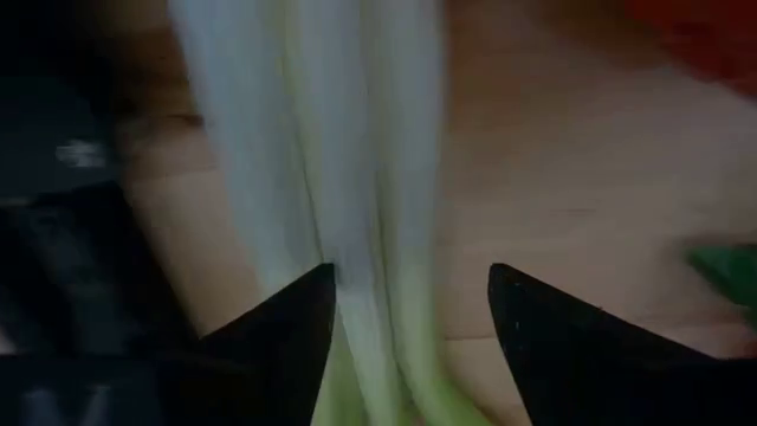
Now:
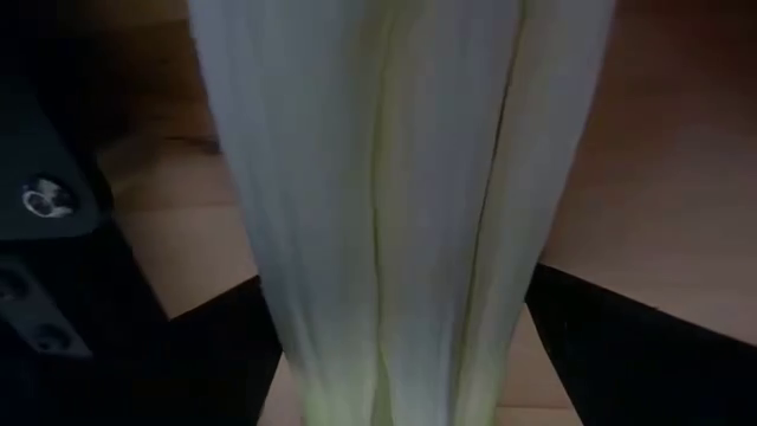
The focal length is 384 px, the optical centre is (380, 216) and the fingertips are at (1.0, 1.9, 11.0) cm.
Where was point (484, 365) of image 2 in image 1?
[408, 275]
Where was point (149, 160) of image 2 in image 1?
[151, 135]
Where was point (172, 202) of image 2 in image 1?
[168, 170]
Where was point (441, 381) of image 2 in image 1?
[370, 292]
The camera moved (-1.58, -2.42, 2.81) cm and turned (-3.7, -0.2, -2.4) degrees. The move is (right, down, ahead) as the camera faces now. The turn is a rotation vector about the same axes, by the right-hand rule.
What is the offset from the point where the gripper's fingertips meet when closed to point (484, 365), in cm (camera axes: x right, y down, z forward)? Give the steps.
In image 1: (408, 275)
Lens distortion: small
With the camera's turn undone = (408, 275) rotated by (3.7, 0.2, 2.4) degrees = (407, 251)
Shift in y = 251 − 365 = -114 px
Pixels from centre = 251 − 216 = 35 px
Depth = (focal length × move down − pixels from centre × move ahead) / shift = (384 × (-2.42) − 35 × 2.81) / (-114) = (-929.28 − 98.35) / (-114) = -1027.63 / (-114) = 9.0 cm
Right of the camera = (x − centre x) × depth / focal length = (484 − 380) × 9.0 / 384 = 2.4 cm
Down from the camera = (y − centre y) × depth / focal length = (365 − 216) × 9.0 / 384 = 3.5 cm
Offset = (right, down, depth) − fingertips = (2.4, 3.5, 9.0) − (1.0, 1.9, 11.0) = (1.4, 1.6, -2.0) cm
Is that point where the fingertips would close? yes
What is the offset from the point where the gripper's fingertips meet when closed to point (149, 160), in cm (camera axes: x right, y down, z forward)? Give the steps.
In image 1: (151, 135)
Lens distortion: small
With the camera's turn undone = (151, 135) rotated by (3.7, 0.2, 2.4) degrees = (153, 99)
Shift in y = 99 − 160 = -61 px
Pixels from centre = 99 − 216 = -117 px
Depth = (focal length × move down − pixels from centre × move ahead) / shift = (384 × (-2.42) − (-117) × 2.81) / (-61) = (-929.28 − (-328.77)) / (-61) = -600.51 / (-61) = 9.8 cm
Right of the camera = (x − centre x) × depth / focal length = (149 − 380) × 9.8 / 384 = -5.9 cm
Down from the camera = (y − centre y) × depth / focal length = (160 − 216) × 9.8 / 384 = -1.4 cm
Offset = (right, down, depth) − fingertips = (-5.9, -1.4, 9.8) − (1.0, 1.9, 11.0) = (-6.9, -3.3, -1.2) cm
Is that point where the fingertips would close? no
